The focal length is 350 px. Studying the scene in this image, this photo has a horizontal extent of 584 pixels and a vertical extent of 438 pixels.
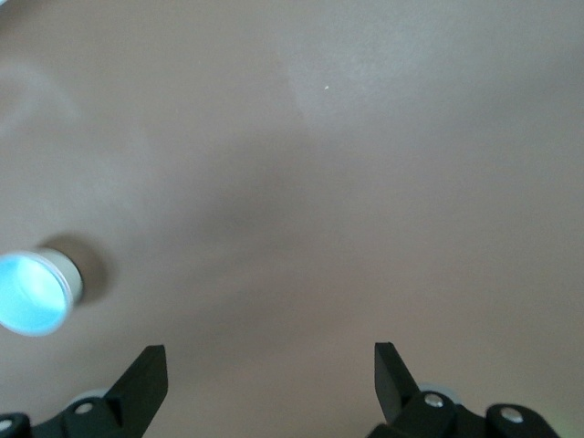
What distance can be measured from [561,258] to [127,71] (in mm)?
655

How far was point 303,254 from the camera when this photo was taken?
1.716 feet

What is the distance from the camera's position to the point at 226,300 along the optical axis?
55.4cm

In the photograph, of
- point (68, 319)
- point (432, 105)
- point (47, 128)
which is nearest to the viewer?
point (432, 105)

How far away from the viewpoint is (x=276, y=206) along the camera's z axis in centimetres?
50.4

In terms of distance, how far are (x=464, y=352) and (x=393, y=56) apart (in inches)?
17.96

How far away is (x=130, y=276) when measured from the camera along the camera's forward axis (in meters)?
0.551

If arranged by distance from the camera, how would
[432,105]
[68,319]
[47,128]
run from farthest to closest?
[68,319] > [47,128] > [432,105]

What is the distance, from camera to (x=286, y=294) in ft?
1.786

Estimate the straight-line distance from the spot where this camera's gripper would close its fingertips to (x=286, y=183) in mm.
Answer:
348

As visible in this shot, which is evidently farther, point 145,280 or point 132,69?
point 145,280

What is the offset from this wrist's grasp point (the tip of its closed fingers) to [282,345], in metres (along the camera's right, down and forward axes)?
(-0.009, 0.143, 0.409)

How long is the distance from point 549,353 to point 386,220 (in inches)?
13.60

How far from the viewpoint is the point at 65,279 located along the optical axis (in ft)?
1.682

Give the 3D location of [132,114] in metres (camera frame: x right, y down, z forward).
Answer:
(-0.219, -0.144, 0.477)

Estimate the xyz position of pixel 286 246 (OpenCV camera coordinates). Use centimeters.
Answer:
(-1.2, 3.9, 52.1)

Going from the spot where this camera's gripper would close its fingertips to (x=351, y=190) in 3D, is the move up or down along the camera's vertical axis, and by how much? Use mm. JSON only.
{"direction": "up", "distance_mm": 102}

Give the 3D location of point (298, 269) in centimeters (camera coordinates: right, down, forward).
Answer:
(0.7, 7.4, 53.1)

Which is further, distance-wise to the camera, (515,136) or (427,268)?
(427,268)

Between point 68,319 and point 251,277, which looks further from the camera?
point 68,319

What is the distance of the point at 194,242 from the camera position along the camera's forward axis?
52.7 cm

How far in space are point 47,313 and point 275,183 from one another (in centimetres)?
39.8

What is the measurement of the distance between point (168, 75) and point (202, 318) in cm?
36.5

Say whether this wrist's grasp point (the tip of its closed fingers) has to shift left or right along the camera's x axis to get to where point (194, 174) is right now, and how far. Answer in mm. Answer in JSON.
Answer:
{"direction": "left", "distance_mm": 129}

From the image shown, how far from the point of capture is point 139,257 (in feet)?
1.772

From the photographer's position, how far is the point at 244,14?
0.433 m

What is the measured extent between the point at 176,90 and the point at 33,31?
19.4 cm
